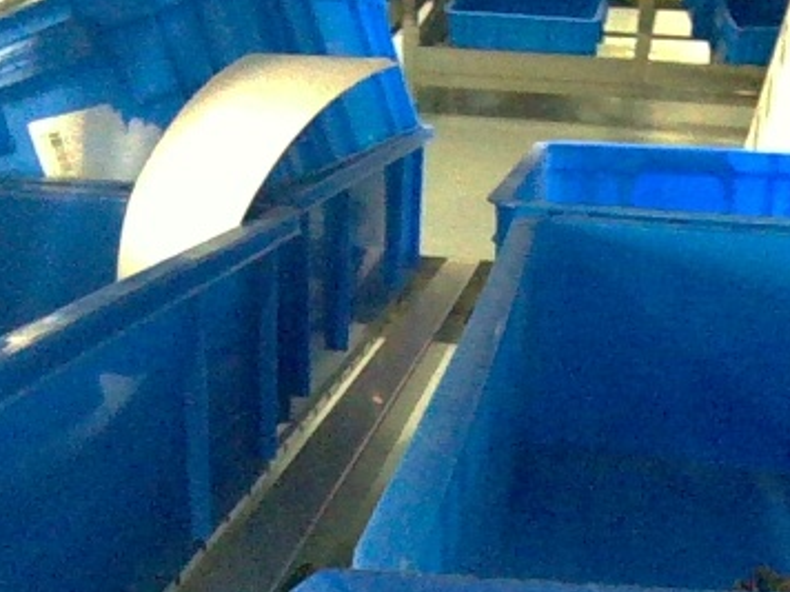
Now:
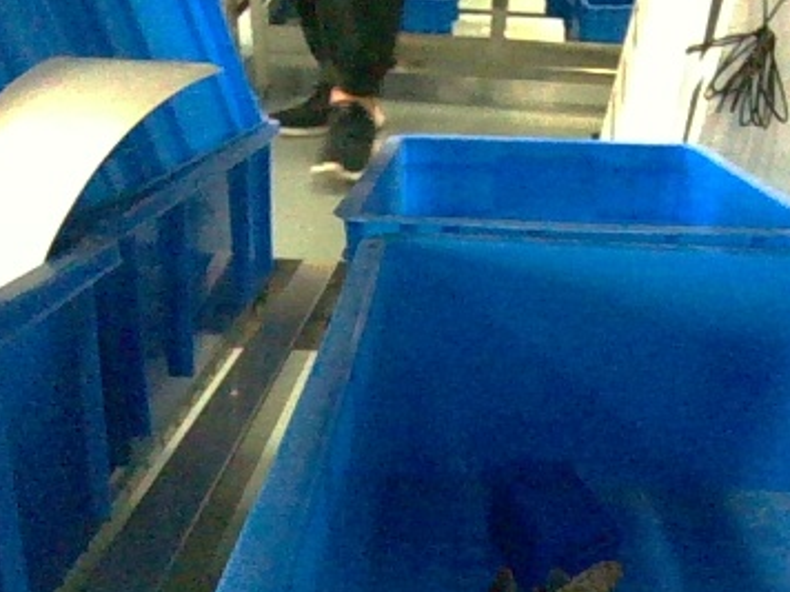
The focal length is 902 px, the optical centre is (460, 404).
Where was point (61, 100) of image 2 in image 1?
[257, 89]
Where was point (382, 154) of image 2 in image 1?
[529, 156]
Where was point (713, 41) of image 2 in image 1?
out of view
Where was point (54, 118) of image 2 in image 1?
[251, 103]
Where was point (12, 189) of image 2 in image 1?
[213, 163]
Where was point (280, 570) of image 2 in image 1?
[456, 442]
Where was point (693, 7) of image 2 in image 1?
out of view
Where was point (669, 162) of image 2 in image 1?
out of view
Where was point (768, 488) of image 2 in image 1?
out of view
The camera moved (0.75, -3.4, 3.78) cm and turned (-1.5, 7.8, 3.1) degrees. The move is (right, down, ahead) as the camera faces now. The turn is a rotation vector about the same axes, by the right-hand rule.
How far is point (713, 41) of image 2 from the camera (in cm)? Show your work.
Same point in image 1: out of view, so can't triangulate
Depth ≈ 121.4 cm
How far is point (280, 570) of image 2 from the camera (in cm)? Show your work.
Same point in image 1: (456, 442)
Lens distortion: small
Without the rotation = (456, 442) rotated by (1.5, -7.8, -3.1) degrees = (334, 422)
Disparity in y = 422 - 570 = -148 px
Pixels from centre = 422 - 404 = 18 px
Depth = (focal length × move down - pixels from centre × move ahead) / disparity = (902 × (-3.4) - 18 × 3.78) / (-148) = (-3066.8 - 68.04) / (-148) = -3134.84 / (-148) = 21.2 cm
